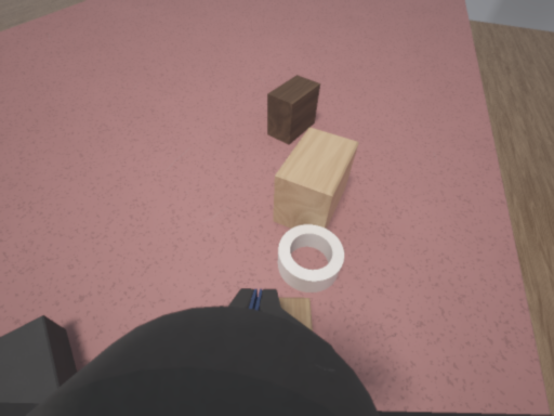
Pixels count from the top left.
In this image, the depth of the block at [313, 179] is roughly 0.213 meters.
Measured from the camera, the point at [459, 219] is 0.268 meters away.
From the lens, the box at [35, 361] is about 0.157 meters away.
The depth of the point at [228, 34] is 0.538 meters.
In the depth comparison of the point at [527, 410] and the point at [462, 37], the closer one is the point at [527, 410].
The point at [96, 184] appears at a camera distance of 0.281 meters.
Between the point at [69, 193] and the point at [114, 147], the one more in the foreground is the point at [69, 193].
The actual distance between the block at [313, 179] and the box at [35, 361] is close to 0.195 meters.
